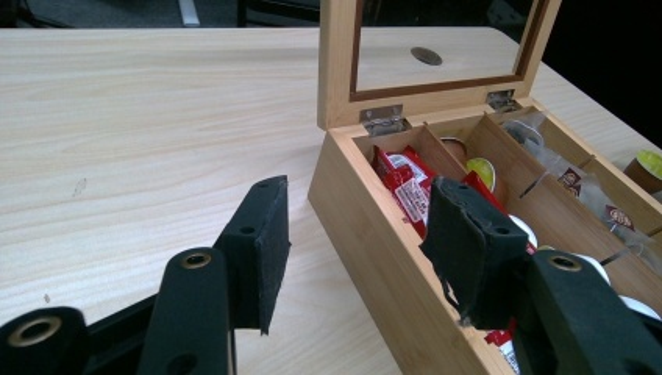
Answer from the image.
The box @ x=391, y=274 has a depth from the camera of 19.6 centimetres.
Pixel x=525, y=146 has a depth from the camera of 28.9 centimetres.
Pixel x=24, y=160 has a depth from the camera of 24.2 centimetres.
